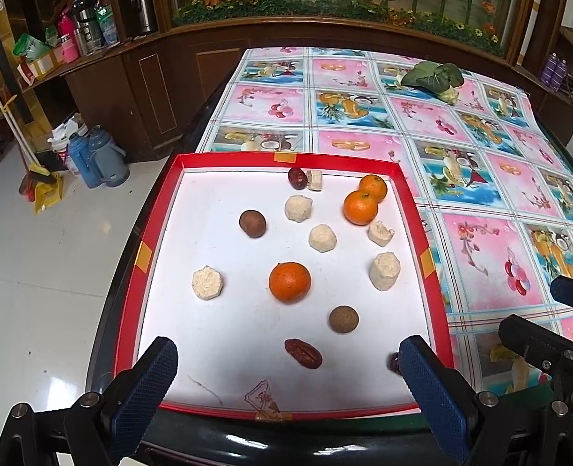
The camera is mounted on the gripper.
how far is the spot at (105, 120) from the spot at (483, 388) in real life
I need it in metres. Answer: About 1.751 m
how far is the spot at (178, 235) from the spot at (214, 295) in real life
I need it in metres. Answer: About 0.087 m
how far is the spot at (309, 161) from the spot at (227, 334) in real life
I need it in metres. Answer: About 0.219 m
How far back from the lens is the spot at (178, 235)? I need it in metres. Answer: About 0.292 m
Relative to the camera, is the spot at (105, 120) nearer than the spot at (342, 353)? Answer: No
